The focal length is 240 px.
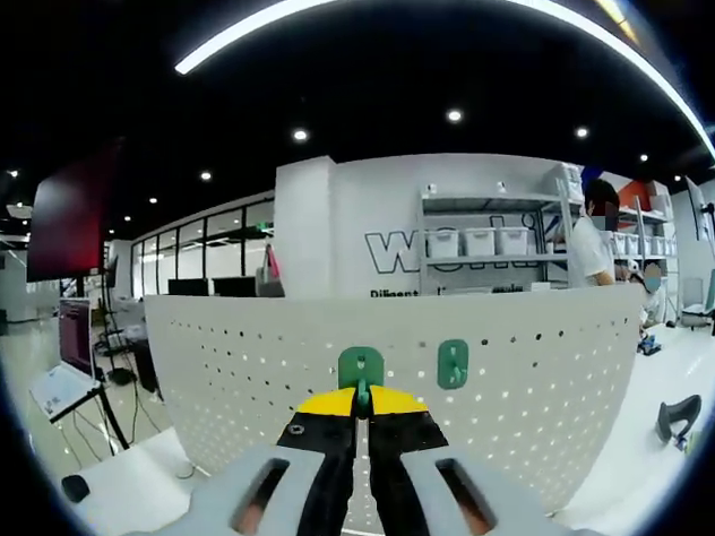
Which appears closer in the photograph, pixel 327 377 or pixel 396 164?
pixel 327 377

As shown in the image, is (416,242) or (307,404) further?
(416,242)

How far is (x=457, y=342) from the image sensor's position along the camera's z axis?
0.555 ft

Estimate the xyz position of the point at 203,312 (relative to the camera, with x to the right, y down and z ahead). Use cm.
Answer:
(-18.6, 5.2, 24.1)

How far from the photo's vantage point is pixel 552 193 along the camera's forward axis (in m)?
1.920

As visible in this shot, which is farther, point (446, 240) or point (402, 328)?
point (446, 240)

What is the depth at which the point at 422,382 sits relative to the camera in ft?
0.577

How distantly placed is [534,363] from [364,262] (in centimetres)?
246.7

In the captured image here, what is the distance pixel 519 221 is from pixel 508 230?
763mm

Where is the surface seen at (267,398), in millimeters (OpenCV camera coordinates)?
(-97, 139, 215)

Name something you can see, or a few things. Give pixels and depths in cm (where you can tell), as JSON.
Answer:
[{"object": "person", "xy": [587, 240]}, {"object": "green hook", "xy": [361, 365], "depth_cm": 12.1}]

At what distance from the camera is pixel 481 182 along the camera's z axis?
2375 mm

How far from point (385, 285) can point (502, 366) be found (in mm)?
2399

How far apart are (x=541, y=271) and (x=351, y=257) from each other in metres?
2.185

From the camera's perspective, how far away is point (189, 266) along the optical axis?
12.959ft

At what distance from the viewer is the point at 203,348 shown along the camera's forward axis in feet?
0.796

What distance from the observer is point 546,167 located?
2.163 m

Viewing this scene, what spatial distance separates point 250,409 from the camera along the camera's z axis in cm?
22.3
